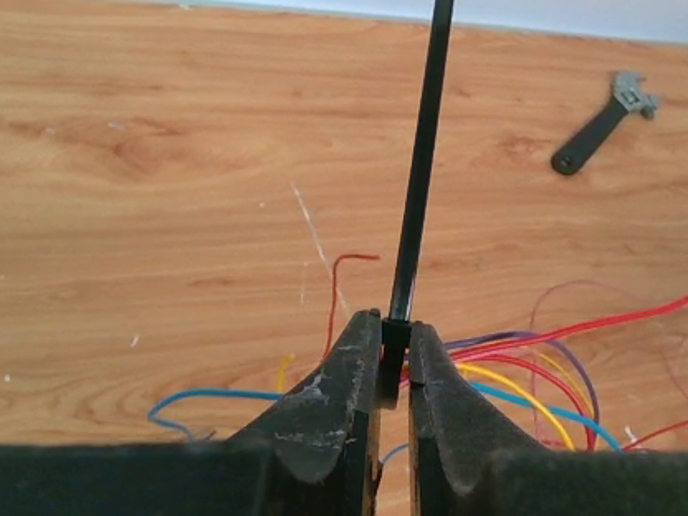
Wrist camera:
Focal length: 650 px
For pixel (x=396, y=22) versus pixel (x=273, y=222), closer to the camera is pixel (x=273, y=222).
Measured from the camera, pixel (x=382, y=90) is 53.7 cm away.
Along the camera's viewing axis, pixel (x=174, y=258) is 40.8 cm out.
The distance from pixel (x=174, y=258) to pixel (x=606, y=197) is 35.5 cm.
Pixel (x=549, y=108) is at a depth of 58.1 cm.
